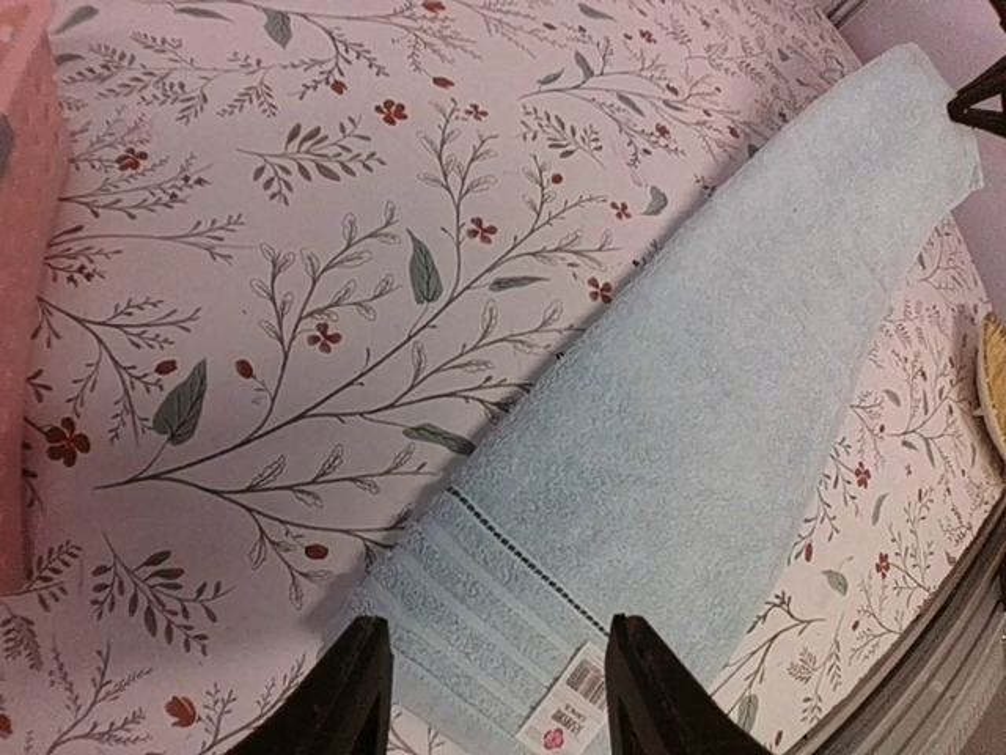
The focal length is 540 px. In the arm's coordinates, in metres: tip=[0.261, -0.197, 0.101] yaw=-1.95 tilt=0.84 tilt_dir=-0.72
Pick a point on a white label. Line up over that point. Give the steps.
White label: pixel (563, 724)
Spot straight below the gripper: (406, 597)
Offset right in the image ≈ 0.062 m
Offset up in the image ≈ -0.056 m
Image right, in the arm's axes = (cos(yaw), sin(yaw)) = (cos(-1.95), sin(-1.95)) = (-0.370, -0.929)
Image up, in the arm's axes = (-sin(yaw), cos(yaw)) = (0.929, -0.370)
Move = offset right × image right + offset up × image up = 0.062 × (-0.370, -0.929) + (-0.056) × (0.929, -0.370) = (-0.075, -0.037) m
Goal = tip + move = (0.261, -0.197) + (-0.075, -0.037) = (0.186, -0.234) m
Length of the move = √((-0.075)² + (-0.037)²) = 0.084 m
Lined up to begin with (within 0.02 m)? 0.084 ≥ 0.02, so no
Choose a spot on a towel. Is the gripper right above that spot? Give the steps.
Towel: pixel (645, 488)
Spot straight below the gripper: (406, 597)
Offset right in the image ≈ 0.101 m
Offset up in the image ≈ 0.042 m
Image right, in the arm's axes = (cos(yaw), sin(yaw)) = (cos(-1.95), sin(-1.95)) = (-0.370, -0.929)
Image up, in the arm's axes = (-sin(yaw), cos(yaw)) = (0.929, -0.370)
Move = offset right × image right + offset up × image up = 0.101 × (-0.370, -0.929) + 0.042 × (0.929, -0.370) = (0.002, -0.109) m
Goal = tip + move = (0.261, -0.197) + (0.002, -0.109) = (0.263, -0.306) m
Length of the move = √(0.002² + (-0.109)²) = 0.109 m
Lined up (within 0.02 m)? 0.109 ≥ 0.02, so no
